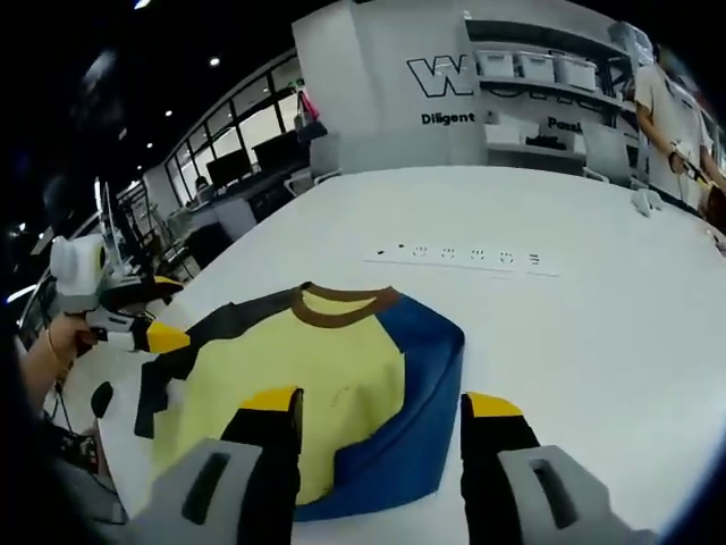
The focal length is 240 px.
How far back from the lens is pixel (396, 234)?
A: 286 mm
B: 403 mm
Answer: B
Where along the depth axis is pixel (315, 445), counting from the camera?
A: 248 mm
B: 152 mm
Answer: B
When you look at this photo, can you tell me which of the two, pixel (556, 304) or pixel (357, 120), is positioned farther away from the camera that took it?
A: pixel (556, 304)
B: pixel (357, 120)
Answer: B
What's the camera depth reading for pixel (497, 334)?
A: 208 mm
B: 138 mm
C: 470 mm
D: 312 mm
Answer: A
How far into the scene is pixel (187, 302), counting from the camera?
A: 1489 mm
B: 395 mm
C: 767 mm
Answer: B
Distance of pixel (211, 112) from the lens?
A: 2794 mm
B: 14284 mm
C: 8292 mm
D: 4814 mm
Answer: A
